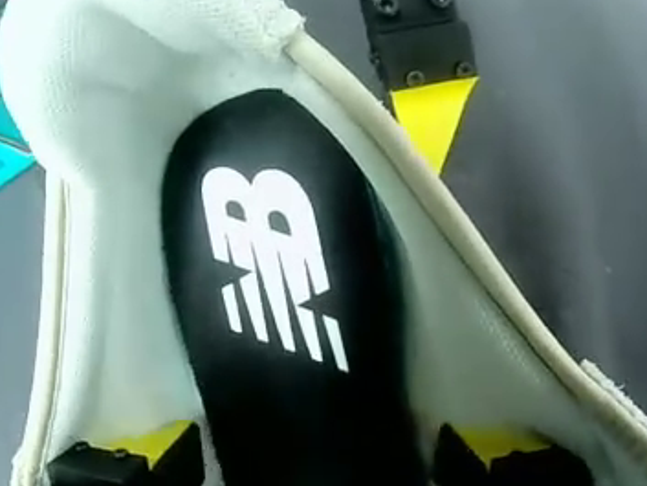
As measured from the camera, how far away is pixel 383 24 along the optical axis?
73 millimetres

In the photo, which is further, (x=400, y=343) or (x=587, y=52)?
(x=587, y=52)

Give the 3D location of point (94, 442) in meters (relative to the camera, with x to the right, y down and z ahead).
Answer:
(-0.055, 0.046, 0.071)

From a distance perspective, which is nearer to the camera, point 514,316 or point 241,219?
point 514,316

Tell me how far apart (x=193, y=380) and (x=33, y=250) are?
167 millimetres

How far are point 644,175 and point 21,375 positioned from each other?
34.4cm

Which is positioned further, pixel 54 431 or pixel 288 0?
pixel 288 0

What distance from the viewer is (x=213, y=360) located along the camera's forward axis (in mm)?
104

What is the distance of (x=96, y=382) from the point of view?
0.076m

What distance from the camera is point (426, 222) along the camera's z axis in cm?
7.3

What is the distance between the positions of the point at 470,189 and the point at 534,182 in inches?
0.98

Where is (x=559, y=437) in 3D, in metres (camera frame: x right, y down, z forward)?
(0.052, 0.041, 0.065)

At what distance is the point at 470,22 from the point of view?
14.1cm

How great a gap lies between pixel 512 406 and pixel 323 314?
0.170 ft

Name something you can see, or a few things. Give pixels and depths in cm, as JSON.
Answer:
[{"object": "black insole", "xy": [277, 367], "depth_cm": 10.0}]

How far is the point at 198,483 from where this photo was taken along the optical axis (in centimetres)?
9.3

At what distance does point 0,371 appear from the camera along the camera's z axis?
7.41 inches

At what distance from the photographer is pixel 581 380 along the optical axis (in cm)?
6.3
